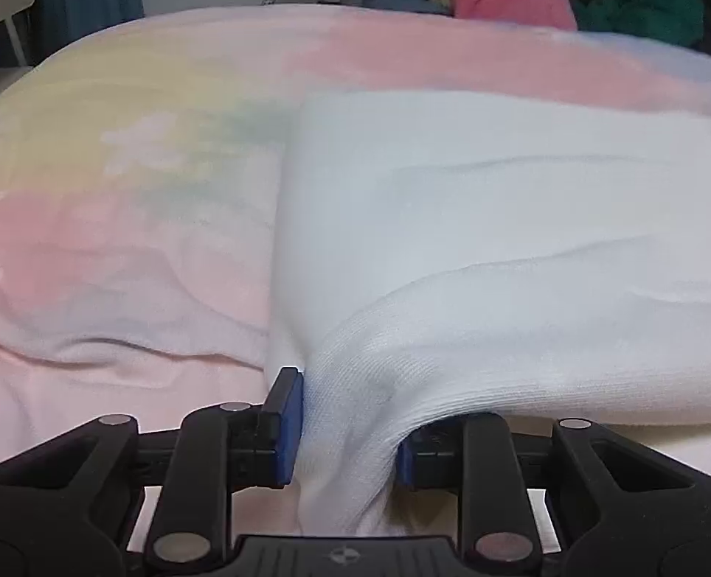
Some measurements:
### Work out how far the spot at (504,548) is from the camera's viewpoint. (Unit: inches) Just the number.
2.5

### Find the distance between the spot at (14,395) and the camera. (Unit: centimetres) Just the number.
19.3

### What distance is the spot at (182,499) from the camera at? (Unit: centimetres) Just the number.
7.3

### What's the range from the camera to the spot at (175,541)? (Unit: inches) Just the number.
2.5

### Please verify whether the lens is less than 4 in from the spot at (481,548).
yes

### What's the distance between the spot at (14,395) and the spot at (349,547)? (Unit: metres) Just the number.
0.191

